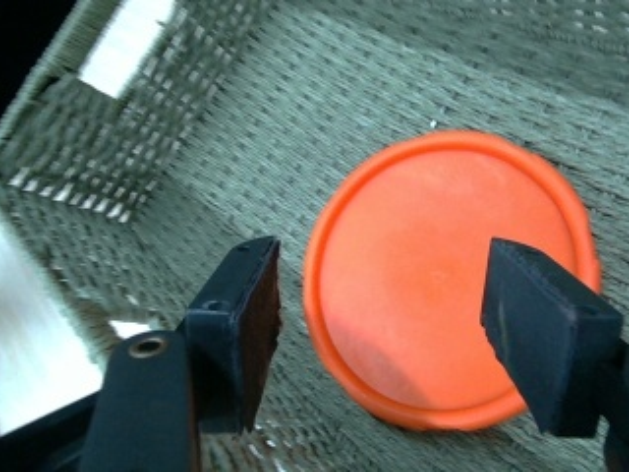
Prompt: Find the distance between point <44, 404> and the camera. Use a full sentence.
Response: The z-distance from the camera to point <44, 404> is 373 millimetres.

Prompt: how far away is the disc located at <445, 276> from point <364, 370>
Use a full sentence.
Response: The real-world distance between point <364, 370> and the disc located at <445, 276> is approximately 64 millimetres.

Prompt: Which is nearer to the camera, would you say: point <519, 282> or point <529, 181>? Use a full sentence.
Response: Weighing point <519, 282> against point <529, 181> for camera distance, the nearer is point <519, 282>.

